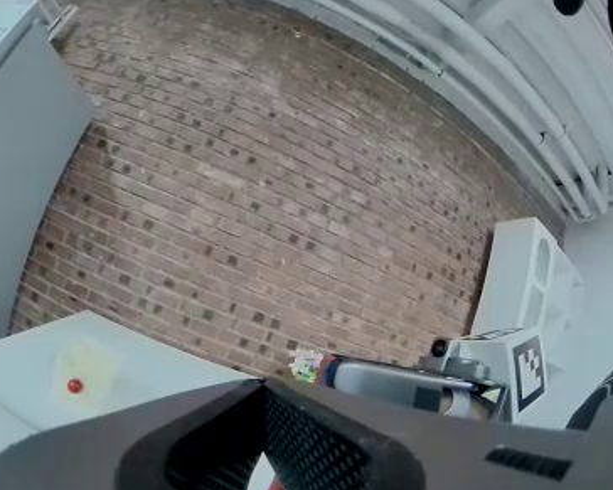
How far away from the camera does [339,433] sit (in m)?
0.061

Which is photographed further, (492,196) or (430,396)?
(492,196)

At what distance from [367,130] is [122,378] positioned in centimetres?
138.9

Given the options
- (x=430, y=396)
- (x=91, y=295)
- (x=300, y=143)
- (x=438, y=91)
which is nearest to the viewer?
(x=430, y=396)

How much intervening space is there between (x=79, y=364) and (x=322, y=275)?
88.2 centimetres

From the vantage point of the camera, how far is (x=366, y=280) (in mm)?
1130

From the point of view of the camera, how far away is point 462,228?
4.468ft

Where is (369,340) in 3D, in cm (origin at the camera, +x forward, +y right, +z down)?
(111.8, 29.5, 43.4)

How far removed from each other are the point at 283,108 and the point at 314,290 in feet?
2.682

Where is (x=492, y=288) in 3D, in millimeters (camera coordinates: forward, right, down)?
(1241, 1009, 226)

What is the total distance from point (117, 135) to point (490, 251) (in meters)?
2.063

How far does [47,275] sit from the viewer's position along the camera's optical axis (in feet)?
2.281

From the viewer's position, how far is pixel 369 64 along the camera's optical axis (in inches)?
50.34

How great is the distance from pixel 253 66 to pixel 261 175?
22.33 inches

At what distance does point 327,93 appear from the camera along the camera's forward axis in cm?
115.8

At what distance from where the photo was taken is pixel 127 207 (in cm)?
82.9

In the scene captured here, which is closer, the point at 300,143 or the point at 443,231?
the point at 300,143

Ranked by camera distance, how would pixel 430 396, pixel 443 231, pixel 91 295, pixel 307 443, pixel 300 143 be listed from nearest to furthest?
1. pixel 307 443
2. pixel 430 396
3. pixel 91 295
4. pixel 300 143
5. pixel 443 231

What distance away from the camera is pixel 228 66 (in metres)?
1.007

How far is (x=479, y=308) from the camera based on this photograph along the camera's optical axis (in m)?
1.261

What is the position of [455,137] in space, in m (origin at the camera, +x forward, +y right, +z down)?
(1.436, 0.933, -0.660)

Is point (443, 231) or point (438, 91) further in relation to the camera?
point (438, 91)

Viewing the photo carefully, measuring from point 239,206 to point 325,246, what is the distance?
0.394 meters
